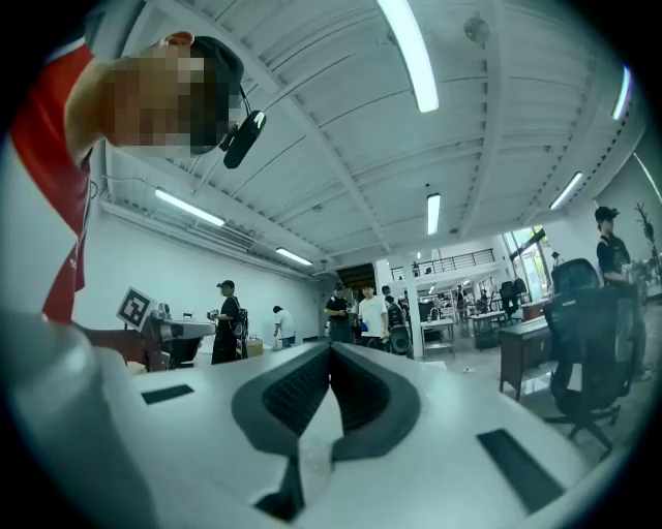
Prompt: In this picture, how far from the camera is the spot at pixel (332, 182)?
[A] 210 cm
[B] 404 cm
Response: [A] 210 cm

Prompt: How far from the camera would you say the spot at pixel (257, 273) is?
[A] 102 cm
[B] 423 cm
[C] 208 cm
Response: [B] 423 cm

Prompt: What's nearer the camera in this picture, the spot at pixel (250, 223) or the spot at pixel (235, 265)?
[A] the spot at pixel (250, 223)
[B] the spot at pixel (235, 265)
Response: [A] the spot at pixel (250, 223)

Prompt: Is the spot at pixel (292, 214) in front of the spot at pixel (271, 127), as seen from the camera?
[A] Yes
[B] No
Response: [B] No

